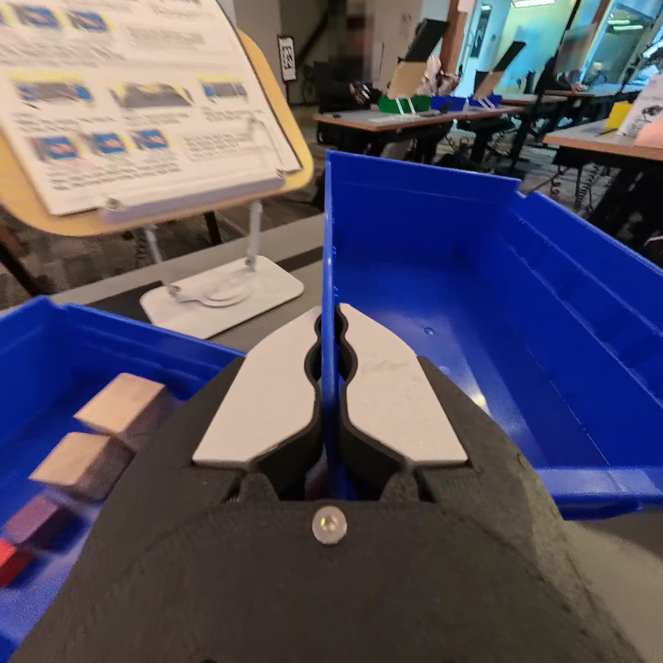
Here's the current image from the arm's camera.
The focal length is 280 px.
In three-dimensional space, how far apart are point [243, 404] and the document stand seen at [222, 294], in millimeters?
406
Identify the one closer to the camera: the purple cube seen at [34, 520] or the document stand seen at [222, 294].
purple cube
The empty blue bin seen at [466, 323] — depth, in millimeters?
272
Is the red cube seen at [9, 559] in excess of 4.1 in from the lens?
yes
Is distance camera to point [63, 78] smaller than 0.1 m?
no
